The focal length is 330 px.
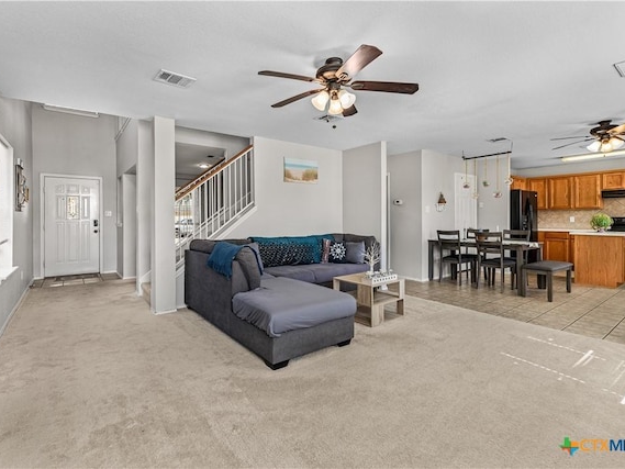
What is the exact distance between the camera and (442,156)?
6.85 metres

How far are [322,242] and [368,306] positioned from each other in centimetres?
182

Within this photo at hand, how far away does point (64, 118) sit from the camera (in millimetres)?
6682

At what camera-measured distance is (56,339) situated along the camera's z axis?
10.5ft

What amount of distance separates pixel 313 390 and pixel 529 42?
2.99 m

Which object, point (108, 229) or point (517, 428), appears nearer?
point (517, 428)

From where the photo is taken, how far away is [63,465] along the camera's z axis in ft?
5.11

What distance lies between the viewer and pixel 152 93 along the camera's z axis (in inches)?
134

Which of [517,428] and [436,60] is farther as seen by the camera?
[436,60]

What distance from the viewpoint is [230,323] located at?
3.23 meters

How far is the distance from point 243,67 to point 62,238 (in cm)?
611

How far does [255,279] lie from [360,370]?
49.9 inches

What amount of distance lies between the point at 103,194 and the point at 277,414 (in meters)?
6.89

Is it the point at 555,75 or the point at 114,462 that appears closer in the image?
the point at 114,462

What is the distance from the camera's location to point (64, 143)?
6.67 m

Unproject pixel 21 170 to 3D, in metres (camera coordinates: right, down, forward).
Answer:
(-4.18, -0.91, 4.66)

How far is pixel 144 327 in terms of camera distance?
11.9 ft

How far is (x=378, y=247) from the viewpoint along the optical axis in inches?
215

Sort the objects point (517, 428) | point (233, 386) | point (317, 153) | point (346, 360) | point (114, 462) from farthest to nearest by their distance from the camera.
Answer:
point (317, 153) → point (346, 360) → point (233, 386) → point (517, 428) → point (114, 462)

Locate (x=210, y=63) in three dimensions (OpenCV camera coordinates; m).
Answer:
(-0.86, -1.44, 2.78)

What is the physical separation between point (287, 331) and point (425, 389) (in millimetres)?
1073

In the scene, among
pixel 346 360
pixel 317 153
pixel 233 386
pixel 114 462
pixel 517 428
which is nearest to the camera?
pixel 114 462

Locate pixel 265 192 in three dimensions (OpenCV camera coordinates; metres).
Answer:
(-0.77, -0.68, 5.41)
